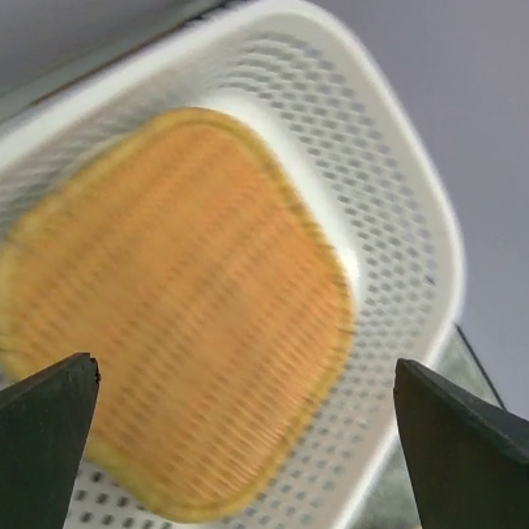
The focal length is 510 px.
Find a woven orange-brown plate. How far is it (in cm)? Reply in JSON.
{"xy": [179, 264], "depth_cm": 28.9}
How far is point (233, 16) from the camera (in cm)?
26.8
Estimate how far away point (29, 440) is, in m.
0.106
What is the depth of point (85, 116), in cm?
21.4
